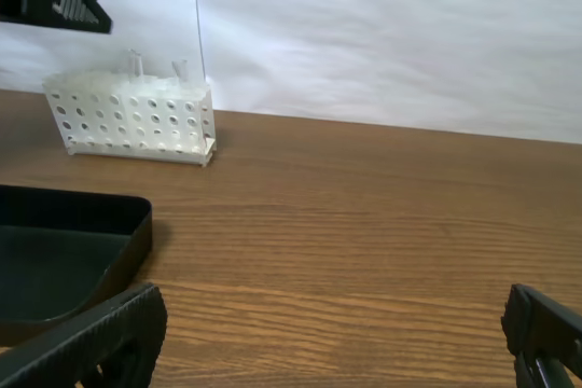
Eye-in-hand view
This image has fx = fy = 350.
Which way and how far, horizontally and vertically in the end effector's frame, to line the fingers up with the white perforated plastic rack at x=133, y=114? Left: 24.9 centimeters, down: 4.0 centimeters
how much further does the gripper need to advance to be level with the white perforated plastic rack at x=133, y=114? 34.3 centimeters
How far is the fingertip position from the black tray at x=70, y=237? 34.1 centimeters
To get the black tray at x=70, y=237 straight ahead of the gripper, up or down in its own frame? Down
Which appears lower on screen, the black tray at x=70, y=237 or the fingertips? The fingertips
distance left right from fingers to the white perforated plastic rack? Left: 24.9 centimeters
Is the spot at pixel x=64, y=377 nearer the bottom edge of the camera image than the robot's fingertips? Yes
